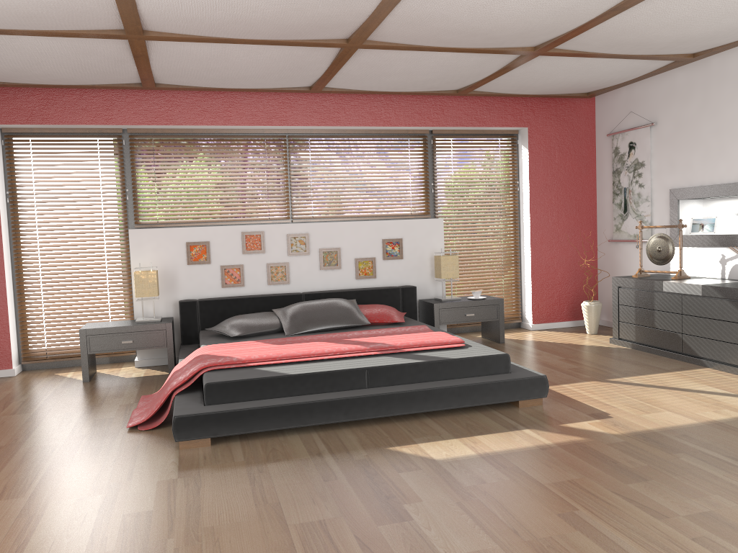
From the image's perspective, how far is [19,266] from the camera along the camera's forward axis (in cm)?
553

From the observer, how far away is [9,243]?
18.1 ft

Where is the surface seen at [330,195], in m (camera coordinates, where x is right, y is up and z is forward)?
(-0.38, 0.79, 6.22)

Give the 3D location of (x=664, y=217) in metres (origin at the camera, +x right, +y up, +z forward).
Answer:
(2.71, 0.54, 5.86)

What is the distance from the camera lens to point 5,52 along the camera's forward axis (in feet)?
13.5

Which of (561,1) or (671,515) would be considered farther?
(561,1)

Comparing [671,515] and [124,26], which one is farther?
[124,26]

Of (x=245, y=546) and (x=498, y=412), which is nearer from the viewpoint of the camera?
(x=245, y=546)

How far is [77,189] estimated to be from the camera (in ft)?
18.4

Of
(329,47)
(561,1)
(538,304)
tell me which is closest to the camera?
(561,1)

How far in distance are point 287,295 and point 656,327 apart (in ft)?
10.2

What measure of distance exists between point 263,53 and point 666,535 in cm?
371

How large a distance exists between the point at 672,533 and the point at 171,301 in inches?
175

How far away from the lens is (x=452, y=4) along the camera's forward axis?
3559 mm

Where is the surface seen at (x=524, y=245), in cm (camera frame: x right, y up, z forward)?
(164, 32, 676)

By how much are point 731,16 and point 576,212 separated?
9.76ft

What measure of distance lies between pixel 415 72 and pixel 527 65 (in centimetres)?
91

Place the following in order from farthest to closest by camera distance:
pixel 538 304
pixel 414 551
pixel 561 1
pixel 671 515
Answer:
1. pixel 538 304
2. pixel 561 1
3. pixel 671 515
4. pixel 414 551

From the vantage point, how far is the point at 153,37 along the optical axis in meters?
3.98

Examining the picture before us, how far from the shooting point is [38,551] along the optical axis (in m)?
2.29

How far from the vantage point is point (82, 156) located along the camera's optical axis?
221 inches

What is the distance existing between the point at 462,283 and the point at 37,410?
4066 millimetres

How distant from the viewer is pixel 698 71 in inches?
212
